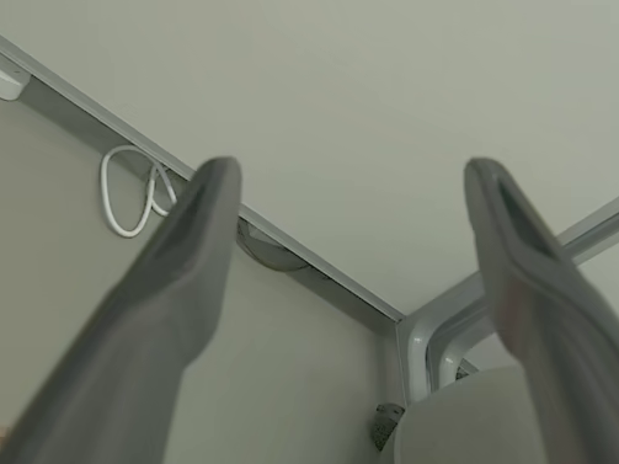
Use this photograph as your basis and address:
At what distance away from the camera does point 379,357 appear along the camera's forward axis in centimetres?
102.4

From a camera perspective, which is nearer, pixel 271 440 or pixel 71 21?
pixel 71 21

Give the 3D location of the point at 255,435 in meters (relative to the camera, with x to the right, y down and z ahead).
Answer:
(-0.061, 0.239, 0.777)

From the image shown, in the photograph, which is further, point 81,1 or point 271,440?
point 271,440

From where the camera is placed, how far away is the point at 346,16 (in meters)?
0.66

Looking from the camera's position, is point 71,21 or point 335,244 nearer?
point 71,21

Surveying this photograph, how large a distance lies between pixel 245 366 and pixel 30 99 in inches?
17.57

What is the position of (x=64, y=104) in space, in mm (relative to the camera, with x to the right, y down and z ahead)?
(-333, -177, 843)

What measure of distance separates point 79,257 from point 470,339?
0.62m

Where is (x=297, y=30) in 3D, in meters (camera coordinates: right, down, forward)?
(-0.014, -0.233, 0.676)

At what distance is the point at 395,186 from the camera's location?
2.683 feet

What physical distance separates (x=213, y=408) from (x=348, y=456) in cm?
21.9

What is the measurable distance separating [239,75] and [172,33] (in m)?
0.09

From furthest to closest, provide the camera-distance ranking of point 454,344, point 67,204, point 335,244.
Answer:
point 454,344 → point 335,244 → point 67,204

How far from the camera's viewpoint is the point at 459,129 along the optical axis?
74.8 cm

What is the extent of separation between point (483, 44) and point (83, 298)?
1.758 ft

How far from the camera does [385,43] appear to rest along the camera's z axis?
26.69 inches

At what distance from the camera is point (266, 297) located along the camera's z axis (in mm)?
915

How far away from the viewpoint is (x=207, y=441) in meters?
0.73

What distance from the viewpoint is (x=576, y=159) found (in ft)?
2.51

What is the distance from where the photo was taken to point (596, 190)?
795mm

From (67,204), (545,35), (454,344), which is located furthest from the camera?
(454,344)

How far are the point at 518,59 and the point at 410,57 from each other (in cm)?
13.0
